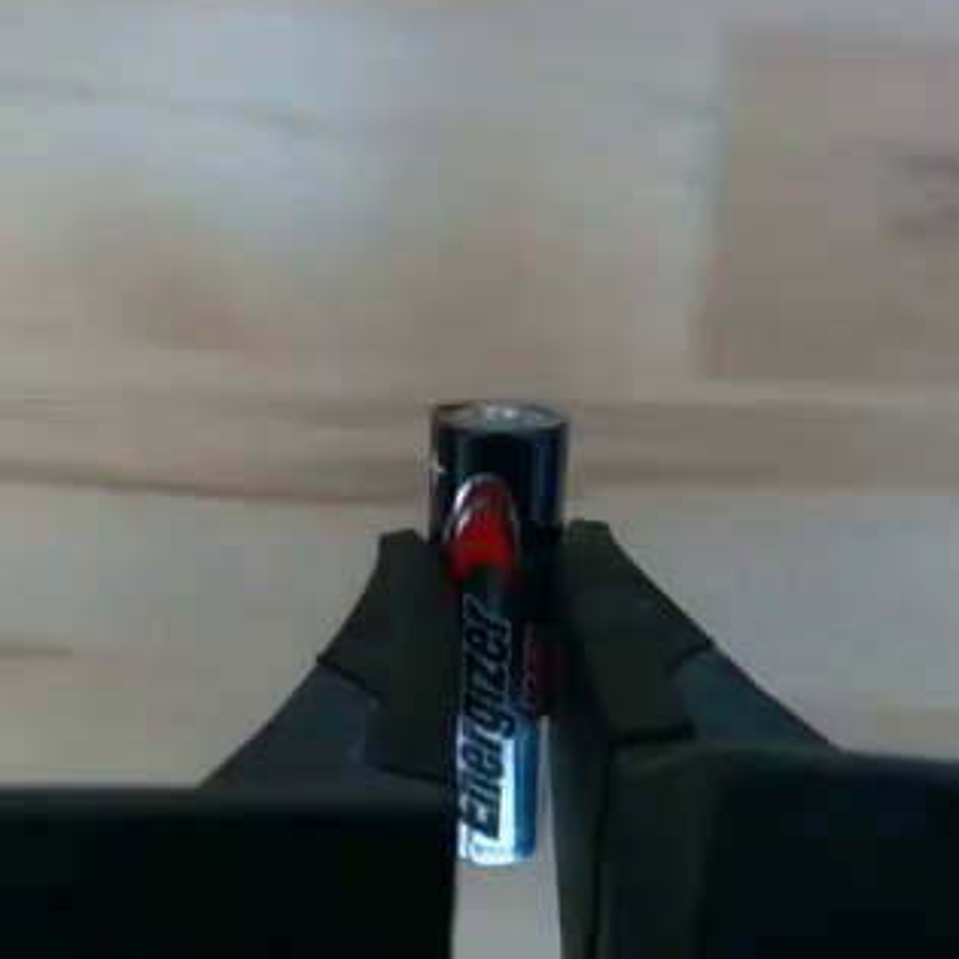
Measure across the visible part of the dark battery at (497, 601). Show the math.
Real size ~ 4.2 cm
Endpoints: (497, 403), (497, 863)
Size in the image = 863 - 403 = 460 px
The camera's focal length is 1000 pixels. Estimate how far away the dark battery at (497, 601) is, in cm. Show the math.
Distance from the camera = focal length * real size / size in the image = 1000 * 4.2 / 460 = 9.1 cm
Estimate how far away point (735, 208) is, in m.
0.122
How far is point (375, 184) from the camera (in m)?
0.125
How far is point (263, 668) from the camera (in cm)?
13.9
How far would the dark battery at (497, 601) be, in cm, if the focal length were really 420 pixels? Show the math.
Distance from the camera = focal length * real size / size in the image = 420 * 4.2 / 460 = 3.8 cm
